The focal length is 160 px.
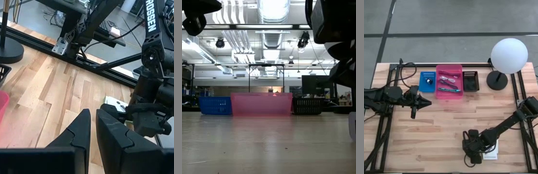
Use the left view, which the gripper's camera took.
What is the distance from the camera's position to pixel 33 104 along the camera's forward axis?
0.51m

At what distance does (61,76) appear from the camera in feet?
2.29

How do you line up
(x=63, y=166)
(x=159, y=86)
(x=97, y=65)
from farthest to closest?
(x=97, y=65), (x=159, y=86), (x=63, y=166)

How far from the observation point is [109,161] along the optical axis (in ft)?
0.24

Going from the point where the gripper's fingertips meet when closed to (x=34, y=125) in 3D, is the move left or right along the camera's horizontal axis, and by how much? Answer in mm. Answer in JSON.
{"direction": "left", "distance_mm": 157}

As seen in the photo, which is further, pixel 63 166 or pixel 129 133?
pixel 129 133

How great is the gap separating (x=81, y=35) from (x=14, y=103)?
14.51 inches

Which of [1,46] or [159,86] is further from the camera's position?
[1,46]

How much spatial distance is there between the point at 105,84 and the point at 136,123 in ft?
1.45

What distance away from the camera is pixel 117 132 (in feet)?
0.23

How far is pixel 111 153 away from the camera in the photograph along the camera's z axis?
70 mm

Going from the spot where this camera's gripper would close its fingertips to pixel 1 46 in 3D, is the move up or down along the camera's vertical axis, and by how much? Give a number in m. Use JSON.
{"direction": "up", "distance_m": 0.186}

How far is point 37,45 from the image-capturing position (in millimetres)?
777

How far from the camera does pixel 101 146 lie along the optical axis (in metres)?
0.09

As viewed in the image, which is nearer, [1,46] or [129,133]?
[129,133]

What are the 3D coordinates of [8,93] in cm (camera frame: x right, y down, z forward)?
(-25.6, 2.1, 49.8)

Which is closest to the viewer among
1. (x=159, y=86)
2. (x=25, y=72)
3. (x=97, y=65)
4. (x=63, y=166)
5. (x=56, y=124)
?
(x=63, y=166)

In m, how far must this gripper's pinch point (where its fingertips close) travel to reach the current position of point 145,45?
0.32

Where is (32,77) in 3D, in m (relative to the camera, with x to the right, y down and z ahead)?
(-0.215, -0.037, 0.608)

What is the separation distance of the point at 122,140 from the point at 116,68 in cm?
94.1

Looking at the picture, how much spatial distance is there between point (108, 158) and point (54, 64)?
2.313 feet

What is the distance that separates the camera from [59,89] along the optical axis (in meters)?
0.62

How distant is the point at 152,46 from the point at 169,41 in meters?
0.05

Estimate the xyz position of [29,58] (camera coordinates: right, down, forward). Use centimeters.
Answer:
(-26.1, -12.8, 69.9)

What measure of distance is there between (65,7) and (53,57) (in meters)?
0.53

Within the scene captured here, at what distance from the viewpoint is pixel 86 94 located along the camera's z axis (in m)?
0.67

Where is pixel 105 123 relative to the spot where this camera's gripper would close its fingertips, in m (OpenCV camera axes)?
(0.005, -0.001, -0.029)
